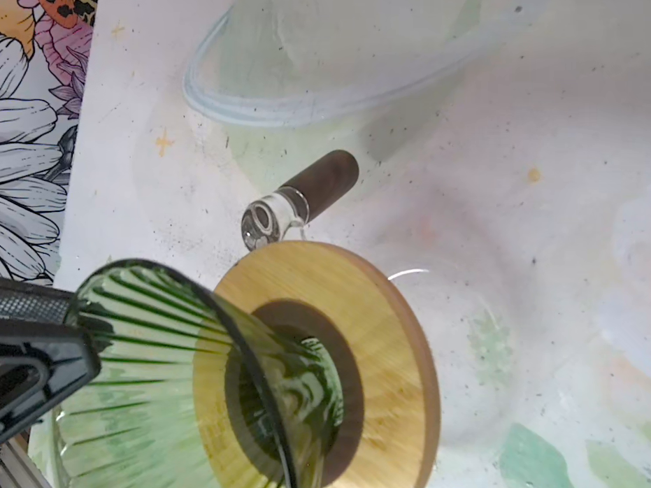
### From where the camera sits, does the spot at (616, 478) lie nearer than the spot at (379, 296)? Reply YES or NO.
NO

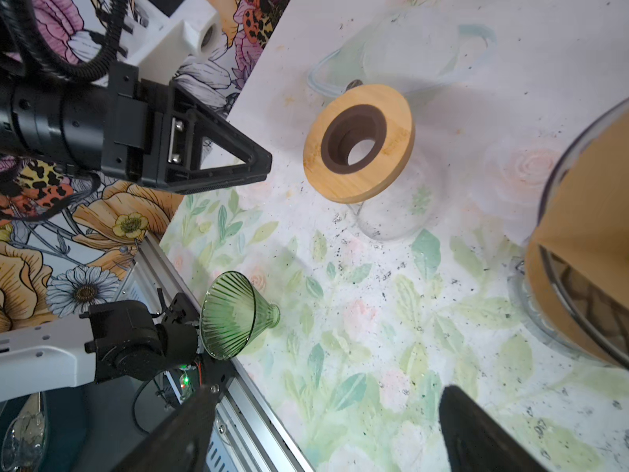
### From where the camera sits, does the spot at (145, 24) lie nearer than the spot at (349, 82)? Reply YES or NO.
YES

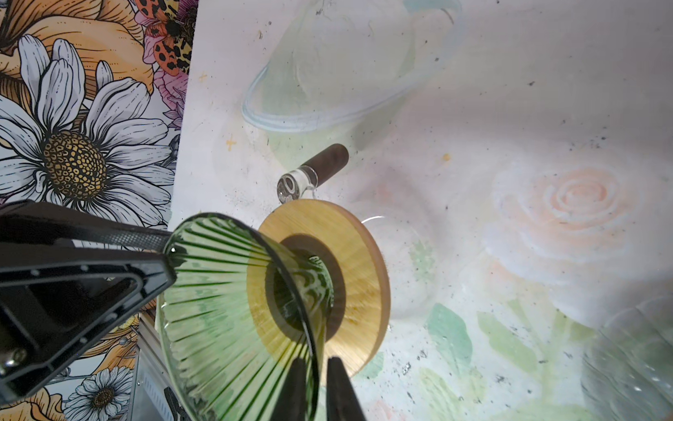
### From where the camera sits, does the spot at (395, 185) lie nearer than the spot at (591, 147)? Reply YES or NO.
NO

